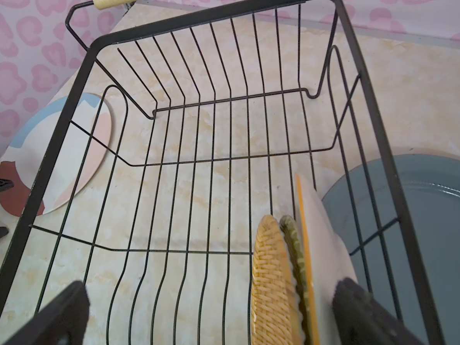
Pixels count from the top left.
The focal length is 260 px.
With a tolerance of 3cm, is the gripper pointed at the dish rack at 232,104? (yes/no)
No

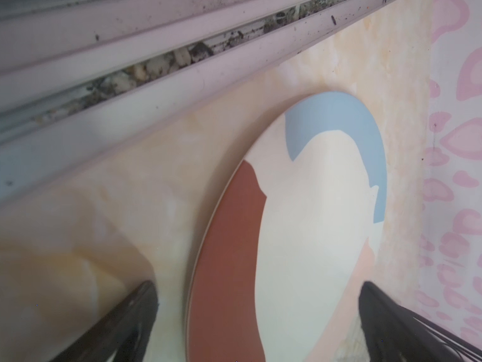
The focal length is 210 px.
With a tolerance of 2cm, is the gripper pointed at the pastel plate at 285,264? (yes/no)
No

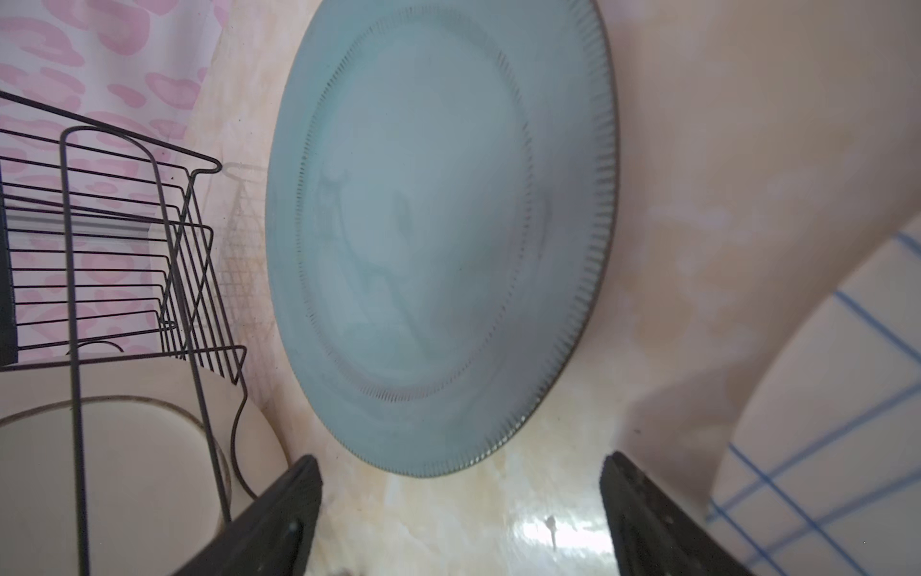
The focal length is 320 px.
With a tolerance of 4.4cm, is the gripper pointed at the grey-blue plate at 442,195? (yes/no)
No

